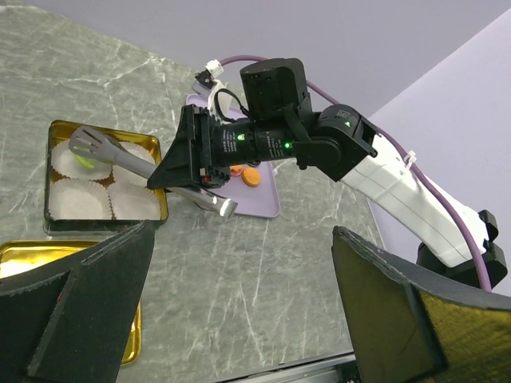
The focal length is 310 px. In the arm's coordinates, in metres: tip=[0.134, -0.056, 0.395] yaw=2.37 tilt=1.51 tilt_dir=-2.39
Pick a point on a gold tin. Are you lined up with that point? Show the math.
Gold tin: at (20, 255)
Where the gripper would land, going straight down: (85, 344)
Error right in the picture ≈ -0.111 m
Error up in the picture ≈ 0.096 m
Picture right, in the arm's axes = (cos(yaw), sin(yaw)) = (cos(2.37), sin(2.37)) = (-0.717, 0.697)
Picture up, in the arm's axes = (-sin(yaw), cos(yaw)) = (-0.697, -0.717)
Move = error right * picture right + error up * picture up = -0.111 * (-0.717, 0.697) + 0.096 * (-0.697, -0.717) = (0.013, -0.146) m
Target = tip + move = (0.134, -0.056) + (0.013, -0.146) = (0.147, -0.202) m
Distance to move = sqrt(0.013^2 + (-0.146)^2) = 0.147 m
Lined up (within 0.02 m)? 0.147 >= 0.02, so no
